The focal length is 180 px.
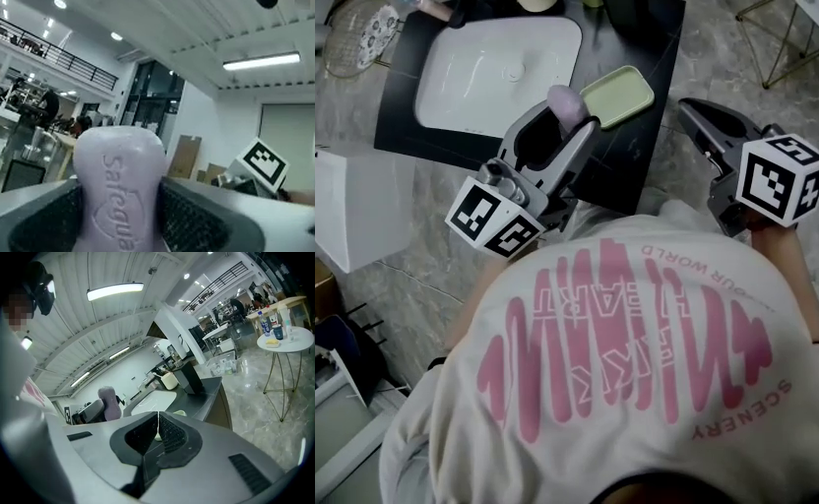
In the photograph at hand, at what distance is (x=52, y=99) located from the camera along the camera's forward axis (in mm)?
4295

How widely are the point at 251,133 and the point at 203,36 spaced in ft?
7.99

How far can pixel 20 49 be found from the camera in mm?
4376

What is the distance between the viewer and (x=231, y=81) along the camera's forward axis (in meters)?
4.12

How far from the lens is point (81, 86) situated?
5806 mm

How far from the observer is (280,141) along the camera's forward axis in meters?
3.74

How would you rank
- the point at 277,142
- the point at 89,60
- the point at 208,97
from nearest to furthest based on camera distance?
1. the point at 277,142
2. the point at 208,97
3. the point at 89,60

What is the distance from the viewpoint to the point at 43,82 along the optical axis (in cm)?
530.1

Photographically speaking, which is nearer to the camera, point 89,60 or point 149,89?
point 89,60

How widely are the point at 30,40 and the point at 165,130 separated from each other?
17.724 ft

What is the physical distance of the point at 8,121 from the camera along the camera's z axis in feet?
5.22

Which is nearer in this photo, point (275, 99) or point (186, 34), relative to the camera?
point (186, 34)

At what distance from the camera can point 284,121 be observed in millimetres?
3778

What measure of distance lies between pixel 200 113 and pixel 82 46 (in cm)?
444.8

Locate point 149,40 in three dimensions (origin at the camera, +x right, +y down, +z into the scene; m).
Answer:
(-0.112, -1.520, 3.032)

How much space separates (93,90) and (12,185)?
20.899ft

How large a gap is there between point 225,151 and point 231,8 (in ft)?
10.30

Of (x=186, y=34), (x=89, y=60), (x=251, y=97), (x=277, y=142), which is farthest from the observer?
(x=89, y=60)

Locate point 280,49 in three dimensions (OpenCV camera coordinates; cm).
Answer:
(194.2, -106.5, 248.8)

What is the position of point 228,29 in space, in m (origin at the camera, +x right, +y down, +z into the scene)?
(1.105, -1.367, 2.444)

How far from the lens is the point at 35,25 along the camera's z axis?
4.42 m

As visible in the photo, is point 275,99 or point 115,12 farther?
point 275,99

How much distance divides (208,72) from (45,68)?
4896 mm
